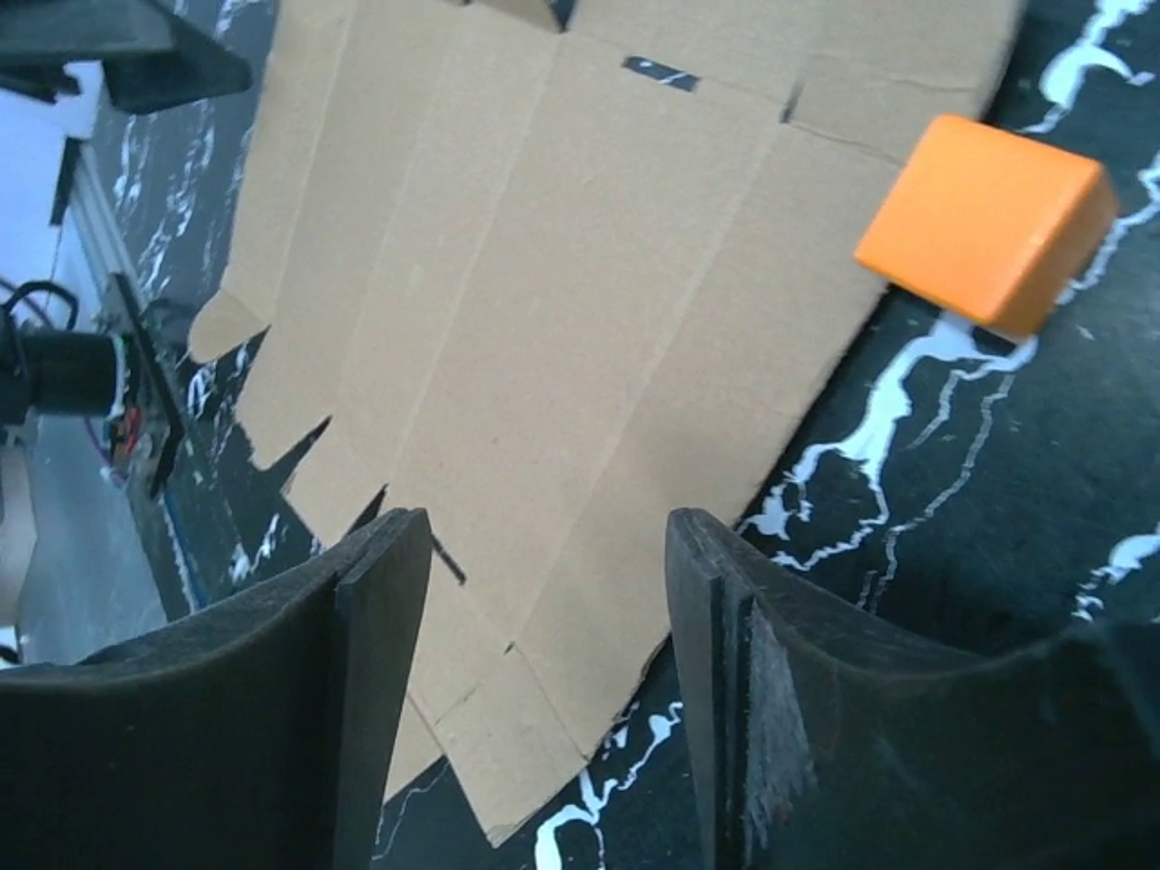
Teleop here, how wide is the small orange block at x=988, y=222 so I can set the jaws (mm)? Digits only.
37
